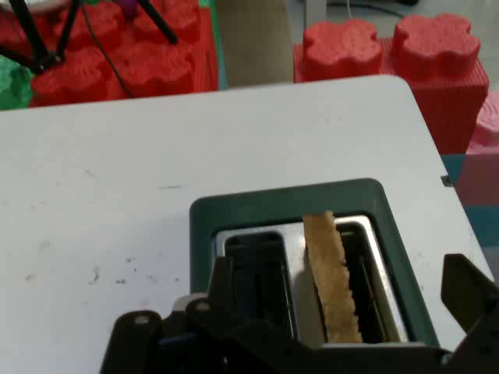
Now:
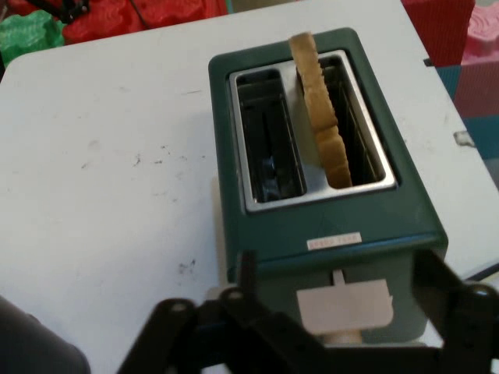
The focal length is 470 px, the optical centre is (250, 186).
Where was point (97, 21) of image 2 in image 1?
[72, 74]
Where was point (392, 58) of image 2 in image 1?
[405, 169]
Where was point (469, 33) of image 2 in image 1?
[478, 122]
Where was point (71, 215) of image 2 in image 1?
[3, 347]
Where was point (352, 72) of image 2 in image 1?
[380, 254]
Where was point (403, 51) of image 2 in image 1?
[417, 162]
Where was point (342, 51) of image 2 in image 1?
[365, 218]
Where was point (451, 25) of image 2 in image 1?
[460, 114]
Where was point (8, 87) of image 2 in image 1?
out of view
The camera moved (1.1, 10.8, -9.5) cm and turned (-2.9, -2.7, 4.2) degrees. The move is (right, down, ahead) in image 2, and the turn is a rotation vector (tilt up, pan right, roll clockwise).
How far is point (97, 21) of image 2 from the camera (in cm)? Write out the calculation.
In image 1: (72, 74)
Lens distortion: small
With the camera's turn undone = (72, 74) rotated by (2.9, 2.7, -4.2) degrees = (86, 63)
Disparity in y = 63 - 21 = 42 px
Pixels from centre = 63 - 186 = -123 px
Depth = (focal length * move down - pixels from centre * move ahead) / disparity = (470 * 10.8 - (-123) * (-9.5)) / 42 = (5076 - 1168.5) / 42 = 3907.5 / 42 = 93.0 cm
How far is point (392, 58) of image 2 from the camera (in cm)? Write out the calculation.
In image 1: (405, 169)
Lens distortion: small
With the camera's turn undone = (405, 169) rotated by (2.9, 2.7, -4.2) degrees = (428, 132)
Disparity in y = 132 - 58 = 74 px
Pixels from centre = 132 - 186 = -54 px
Depth = (focal length * move down - pixels from centre * move ahead) / disparity = (470 * 10.8 - (-54) * (-9.5)) / 74 = (5076 - 513) / 74 = 4563 / 74 = 61.7 cm
